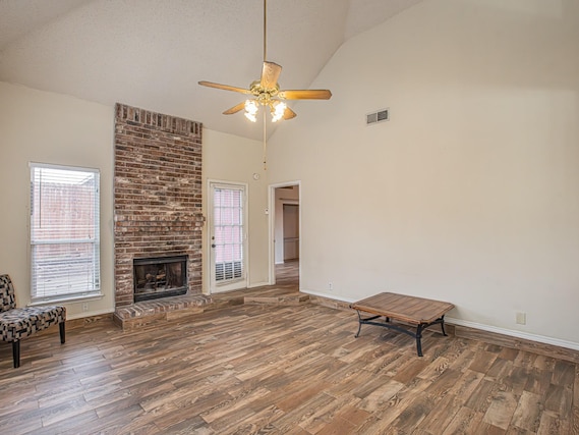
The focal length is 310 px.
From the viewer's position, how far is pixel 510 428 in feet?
7.47

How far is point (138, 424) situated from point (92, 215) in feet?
10.5

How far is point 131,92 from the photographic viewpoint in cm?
445

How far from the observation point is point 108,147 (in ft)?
14.9

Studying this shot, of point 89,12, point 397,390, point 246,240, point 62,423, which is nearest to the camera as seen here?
point 62,423

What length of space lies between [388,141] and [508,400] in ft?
11.1

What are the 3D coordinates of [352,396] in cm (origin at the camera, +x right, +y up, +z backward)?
(52, -149, -265)

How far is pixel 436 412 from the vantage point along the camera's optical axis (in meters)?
2.46

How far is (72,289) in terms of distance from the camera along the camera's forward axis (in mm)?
4241

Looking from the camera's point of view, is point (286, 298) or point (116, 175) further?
point (286, 298)

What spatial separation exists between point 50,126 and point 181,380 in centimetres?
367

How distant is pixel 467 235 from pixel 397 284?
47.0 inches

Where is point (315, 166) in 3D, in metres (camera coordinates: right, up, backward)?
(0.47, 0.92, -5.71)

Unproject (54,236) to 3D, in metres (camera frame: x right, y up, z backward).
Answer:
(-3.16, -0.26, -4.09)

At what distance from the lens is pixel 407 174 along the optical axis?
4.53 meters

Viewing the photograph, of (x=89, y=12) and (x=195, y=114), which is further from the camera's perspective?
(x=195, y=114)

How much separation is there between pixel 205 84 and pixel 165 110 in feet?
8.13

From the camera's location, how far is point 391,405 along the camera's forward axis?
252cm

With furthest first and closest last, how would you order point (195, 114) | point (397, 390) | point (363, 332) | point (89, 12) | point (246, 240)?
point (246, 240) > point (195, 114) > point (363, 332) > point (89, 12) > point (397, 390)

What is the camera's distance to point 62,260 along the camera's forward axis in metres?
4.16

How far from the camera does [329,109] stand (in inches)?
215

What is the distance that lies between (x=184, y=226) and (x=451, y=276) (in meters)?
4.12

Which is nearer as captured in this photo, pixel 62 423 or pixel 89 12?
pixel 62 423
